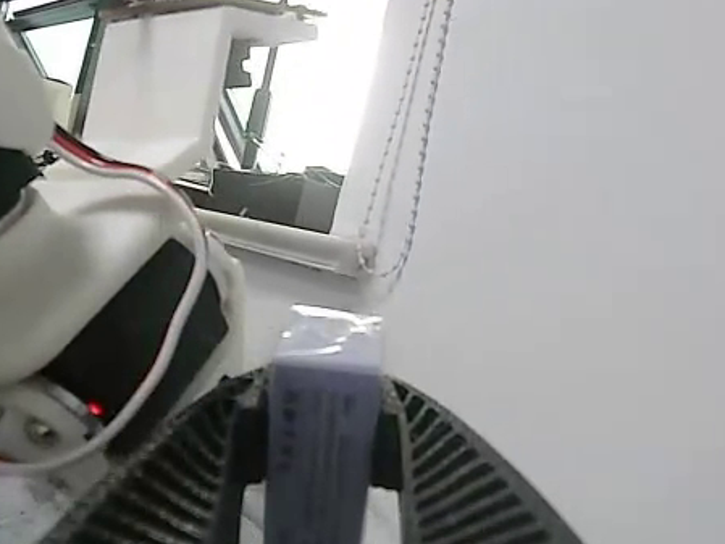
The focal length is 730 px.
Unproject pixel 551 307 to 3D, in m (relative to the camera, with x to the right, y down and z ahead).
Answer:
(0.135, 0.025, 0.522)

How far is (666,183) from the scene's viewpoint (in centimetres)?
48.7

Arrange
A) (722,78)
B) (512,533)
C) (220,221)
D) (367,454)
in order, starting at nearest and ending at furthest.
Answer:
(512,533)
(367,454)
(722,78)
(220,221)

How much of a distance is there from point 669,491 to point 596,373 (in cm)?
8.4

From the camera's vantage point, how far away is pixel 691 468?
0.43 meters

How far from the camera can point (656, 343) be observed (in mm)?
467

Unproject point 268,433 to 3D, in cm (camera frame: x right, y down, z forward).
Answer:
(-1.5, 2.7, 12.2)

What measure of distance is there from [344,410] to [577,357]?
412 mm

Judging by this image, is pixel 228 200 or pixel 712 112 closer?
pixel 712 112

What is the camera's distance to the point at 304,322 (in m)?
0.13

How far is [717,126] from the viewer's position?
0.47 metres

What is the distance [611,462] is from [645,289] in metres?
0.11

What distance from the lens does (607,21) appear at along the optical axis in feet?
1.77

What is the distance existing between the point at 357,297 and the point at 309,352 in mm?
543

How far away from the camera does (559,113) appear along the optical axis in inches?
21.77

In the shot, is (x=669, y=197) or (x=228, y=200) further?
(x=228, y=200)

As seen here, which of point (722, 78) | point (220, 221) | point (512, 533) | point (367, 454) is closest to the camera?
point (512, 533)

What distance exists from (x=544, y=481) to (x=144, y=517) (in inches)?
17.75

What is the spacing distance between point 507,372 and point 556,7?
29.1 centimetres

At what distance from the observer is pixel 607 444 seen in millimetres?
473

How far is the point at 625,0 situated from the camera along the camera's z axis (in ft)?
1.75

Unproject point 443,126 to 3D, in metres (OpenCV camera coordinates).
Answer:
(0.071, -0.127, 0.632)
